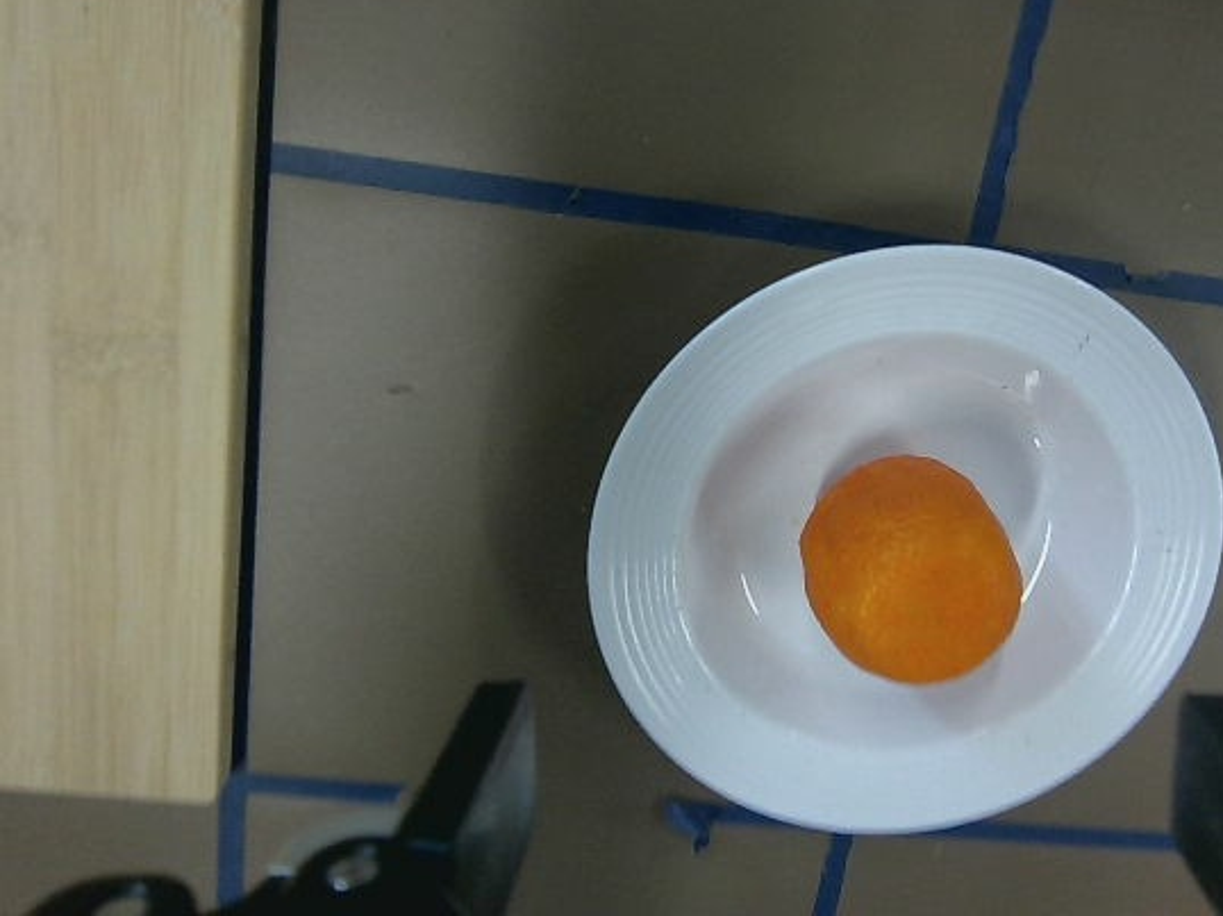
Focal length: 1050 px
### From this photo, how wide is the plate at (983,360)?
(A) 22 centimeters
(B) 11 centimeters
A

### From where this photo was taken, how far away is the plate at (983,360)?
(A) 24 centimeters
(B) 36 centimeters
(C) 16 centimeters
B

